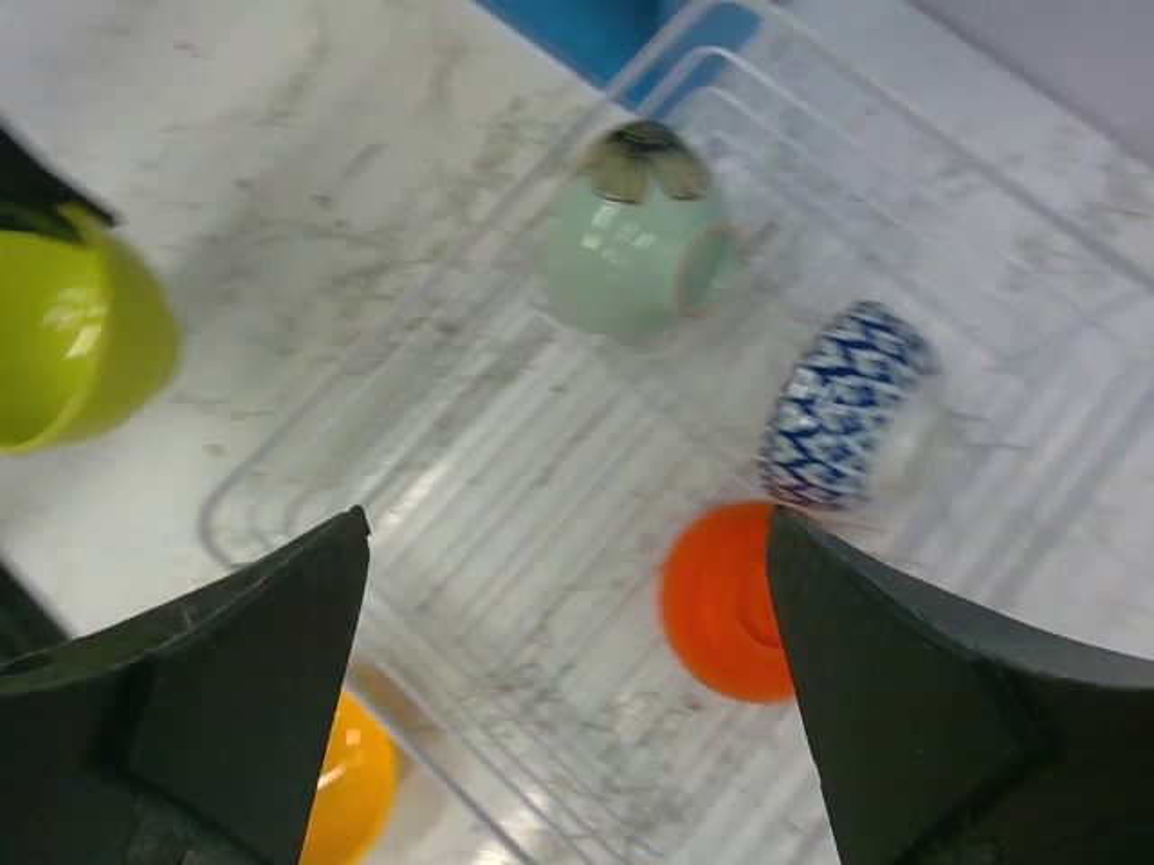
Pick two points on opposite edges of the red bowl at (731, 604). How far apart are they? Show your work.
Physical size ~ 10.1 cm
Edge pixels: (709, 511), (732, 699)
Apparent size = sqrt((732 - 709)**2 + (699 - 511)**2) = 189 px
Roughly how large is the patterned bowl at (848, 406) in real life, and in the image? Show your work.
Physical size ~ 10.0 cm
Edge pixels: (817, 509), (915, 328)
Apparent size = sqrt((915 - 817)**2 + (509 - 328)**2) = 206 px
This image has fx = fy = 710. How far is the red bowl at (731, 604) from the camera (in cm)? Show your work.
Depth = focal length * physical size / apparent size = 710 * 10.1 / 189 = 37.9 cm
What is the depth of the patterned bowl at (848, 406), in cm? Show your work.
Depth = focal length * physical size / apparent size = 710 * 10.0 / 206 = 34.5 cm
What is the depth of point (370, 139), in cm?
49.6
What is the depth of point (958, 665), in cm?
7.6
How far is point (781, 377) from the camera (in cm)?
45.2
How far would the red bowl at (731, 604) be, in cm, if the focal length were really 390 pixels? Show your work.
Depth = focal length * physical size / apparent size = 390 * 10.1 / 189 = 20.8 cm
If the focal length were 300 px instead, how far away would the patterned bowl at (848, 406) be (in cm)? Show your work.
Depth = focal length * physical size / apparent size = 300 * 10.0 / 206 = 14.6 cm
